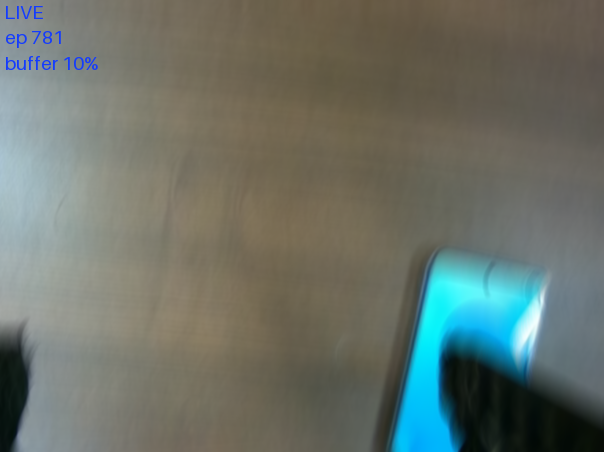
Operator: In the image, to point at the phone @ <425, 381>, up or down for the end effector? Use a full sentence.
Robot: To point straight at the phone @ <425, 381>, the robot's hand shifts in its camera picture down.
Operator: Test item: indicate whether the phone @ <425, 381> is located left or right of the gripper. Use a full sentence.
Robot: With the gripper as reference, the phone @ <425, 381> sits to the right.
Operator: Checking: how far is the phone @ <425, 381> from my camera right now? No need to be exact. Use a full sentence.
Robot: The phone @ <425, 381> lies at roughly 25 centimetres from the camera.
